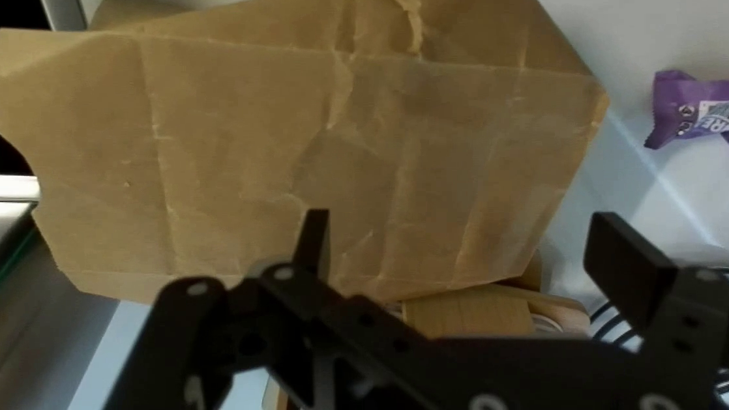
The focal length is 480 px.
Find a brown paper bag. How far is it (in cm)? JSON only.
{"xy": [379, 94], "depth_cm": 19.2}
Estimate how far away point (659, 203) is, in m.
0.326
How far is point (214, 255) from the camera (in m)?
0.241
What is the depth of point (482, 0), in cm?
18.6
